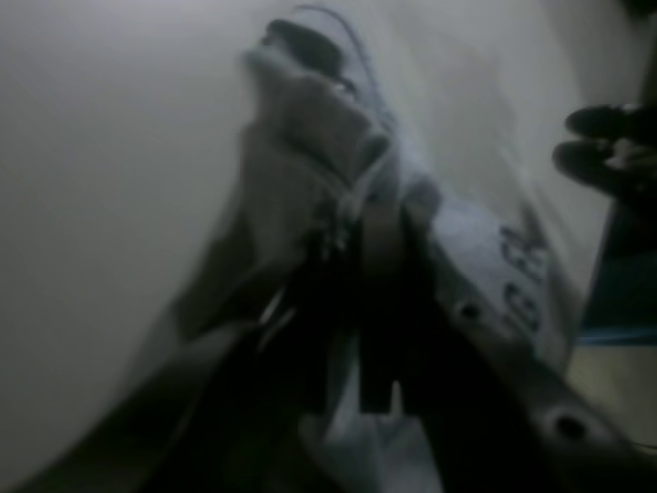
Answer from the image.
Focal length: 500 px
The spot at pixel x=179, y=235 sits 19.4 centimeters from the camera.
Taking depth into account, the spot at pixel x=363, y=18 and the spot at pixel x=179, y=235 are 16.5 centimeters apart.
The camera is separated from the spot at pixel x=363, y=18 by 27.6 centimeters.
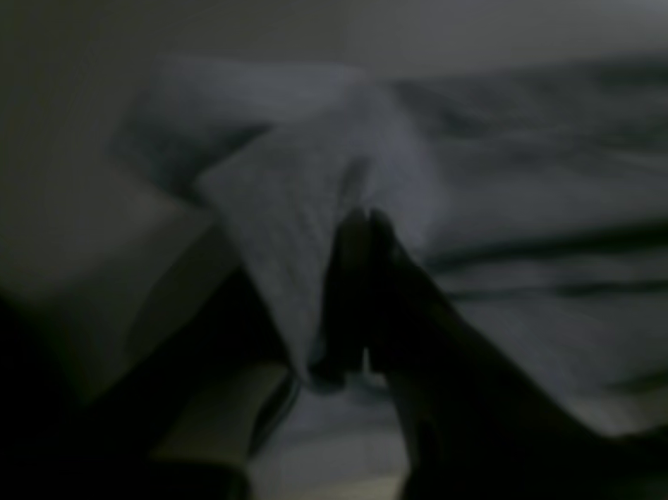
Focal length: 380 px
The spot at pixel x=63, y=315 sits 20.0 centimeters from the camera.
Taking depth into account, the spot at pixel x=140, y=33 and the spot at pixel x=125, y=45 are 1.0 centimeters apart.
The camera is separated from the spot at pixel x=125, y=45 by 19.3 centimeters.
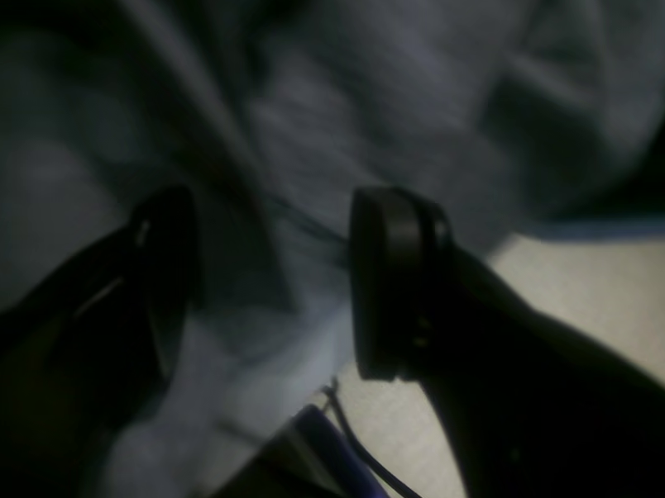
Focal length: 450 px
The spot at pixel x=108, y=41 sits 11.1 centimeters from the camera.
Taking depth into account, the spot at pixel x=208, y=282 and the spot at pixel x=208, y=173 are 3.2 centimeters apart.
The camera is separated from the spot at pixel x=272, y=362 by 14.2 centimeters.
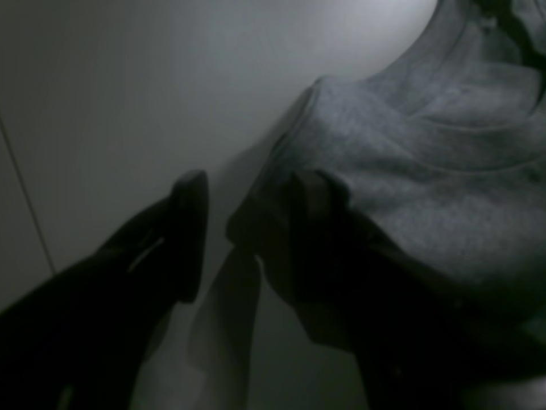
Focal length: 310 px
The spot at pixel x=66, y=241 sits 11.6 centimeters from the camera.
Taking depth into account, the spot at pixel x=38, y=23 and the spot at pixel x=36, y=229 are 8.0 centimeters apart.
The camera is separated from the spot at pixel x=36, y=229 by 11.3 centimeters.
